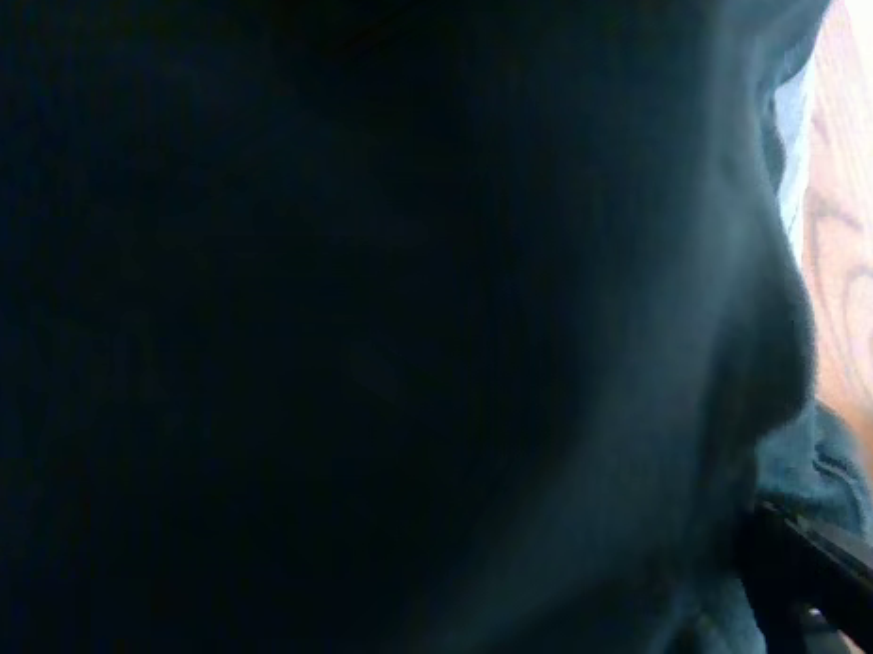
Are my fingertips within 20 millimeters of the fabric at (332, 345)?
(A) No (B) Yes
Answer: A
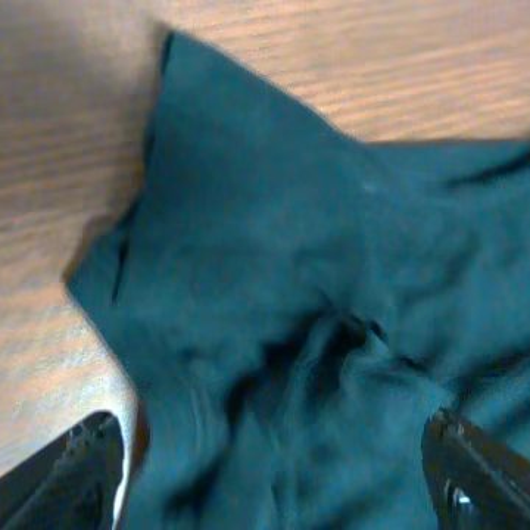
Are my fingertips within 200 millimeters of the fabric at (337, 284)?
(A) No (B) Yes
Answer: B
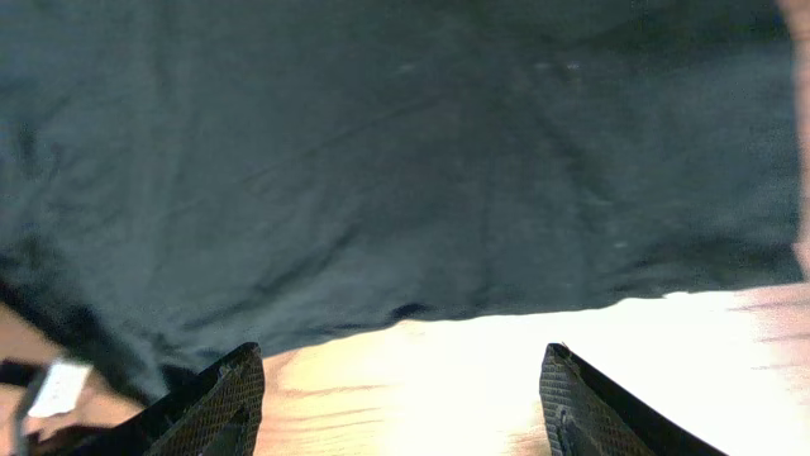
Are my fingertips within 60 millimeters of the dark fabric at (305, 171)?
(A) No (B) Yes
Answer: A
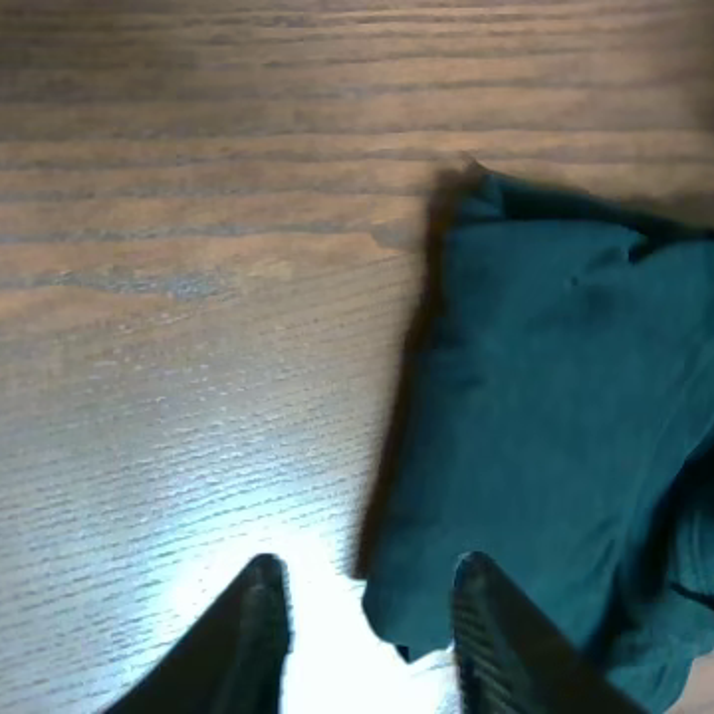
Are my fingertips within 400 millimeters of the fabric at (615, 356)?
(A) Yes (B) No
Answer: A
